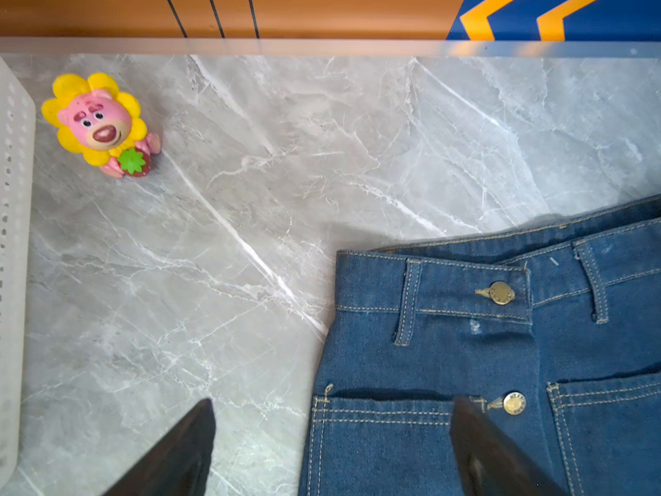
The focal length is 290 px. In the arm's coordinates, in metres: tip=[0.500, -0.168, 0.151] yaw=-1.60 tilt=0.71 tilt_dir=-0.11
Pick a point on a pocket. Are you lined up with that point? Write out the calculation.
Pocket: at (378, 464)
Going straight down, the gripper lands at: (321, 367)
Error right in the image: about 0.043 m
Error up in the image: about -0.064 m
Image right, in the arm's axes = (cos(yaw), sin(yaw)) = (cos(-1.60), sin(-1.60)) = (-0.029, -1.000)
Image up, in the arm's axes = (-sin(yaw), cos(yaw)) = (1.000, -0.029)
Move = error right * image right + error up * image up = 0.043 * (-0.029, -1.000) + (-0.064) * (1.000, -0.029) = (-0.065, -0.041) m
Target = tip + move = (0.500, -0.168) + (-0.065, -0.041) = (0.435, -0.209) m
Distance to move = sqrt((-0.065)^2 + (-0.041)^2) = 0.077 m
Lined up (within 0.02 m)? 0.077 >= 0.02, so no
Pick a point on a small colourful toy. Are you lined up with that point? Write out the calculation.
Small colourful toy: at (93, 113)
Going straight down, the gripper lands at: (321, 367)
Error right in the image: about -0.156 m
Error up in the image: about 0.162 m
Image right, in the arm's axes = (cos(yaw), sin(yaw)) = (cos(-1.60), sin(-1.60)) = (-0.029, -1.000)
Image up, in the arm's axes = (-sin(yaw), cos(yaw)) = (1.000, -0.029)
Move = error right * image right + error up * image up = -0.156 * (-0.029, -1.000) + 0.162 * (1.000, -0.029) = (0.167, 0.151) m
Target = tip + move = (0.500, -0.168) + (0.167, 0.151) = (0.667, -0.017) m
Distance to move = sqrt(0.167^2 + 0.151^2) = 0.225 m
Lined up (within 0.02 m)? 0.225 >= 0.02, so no
